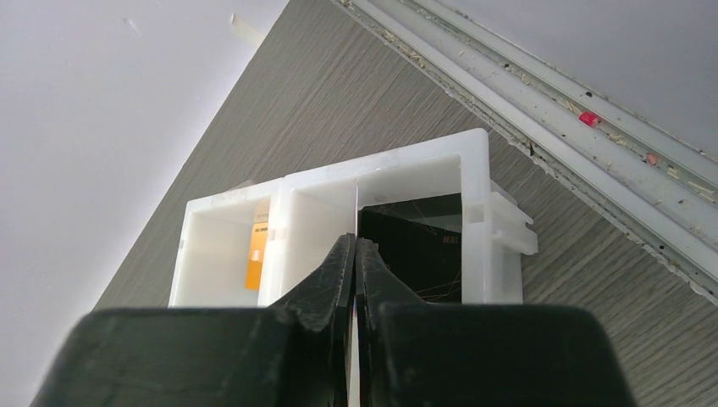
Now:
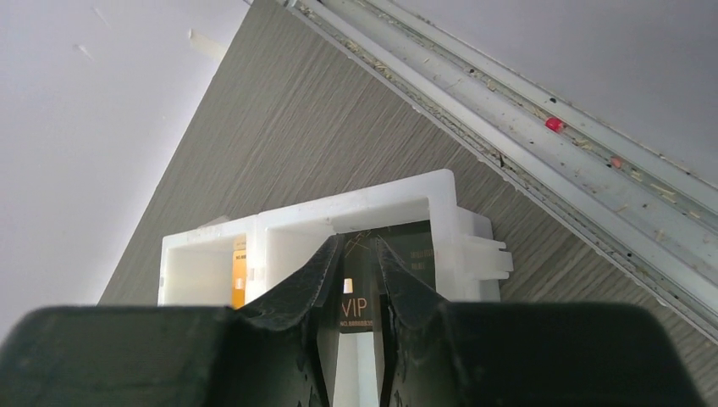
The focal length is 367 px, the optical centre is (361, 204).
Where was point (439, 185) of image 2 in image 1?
[472, 144]
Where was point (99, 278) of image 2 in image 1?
[117, 251]
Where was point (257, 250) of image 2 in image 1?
[280, 211]
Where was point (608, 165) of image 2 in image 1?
[643, 161]
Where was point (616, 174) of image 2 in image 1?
[652, 170]
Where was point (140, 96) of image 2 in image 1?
[179, 74]
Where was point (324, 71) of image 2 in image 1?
[360, 57]
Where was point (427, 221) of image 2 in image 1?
[457, 192]
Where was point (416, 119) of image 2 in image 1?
[447, 103]
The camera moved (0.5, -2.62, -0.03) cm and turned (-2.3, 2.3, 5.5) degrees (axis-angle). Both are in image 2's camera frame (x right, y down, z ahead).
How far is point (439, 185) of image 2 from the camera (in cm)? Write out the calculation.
In image 1: (472, 144)
Lens distortion: small
Without the rotation = (472, 144) rotated by (2.3, -2.3, -5.5) degrees = (450, 120)
Parallax in y = 120 − 185 = -65 px
Pixels from centre = 120 − 204 = -84 px
Depth = (focal length × move down − pixels from centre × move ahead) / parallax = (367 × (-2.62) − (-84) × (-0.03)) / (-65) = (-961.54 − 2.52) / (-65) = -964.06 / (-65) = 14.8 cm
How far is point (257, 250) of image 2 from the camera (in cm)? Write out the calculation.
In image 1: (280, 211)
Lens distortion: small
Without the rotation = (280, 211) rotated by (2.3, -2.3, -5.5) degrees = (265, 205)
Parallax in y = 205 − 250 = -45 px
Pixels from centre = 205 − 204 = 1 px
Depth = (focal length × move down − pixels from centre × move ahead) / parallax = (367 × (-2.62) − 1 × (-0.03)) / (-45) = (-961.54 − (-0.03)) / (-45) = -961.51 / (-45) = 21.4 cm
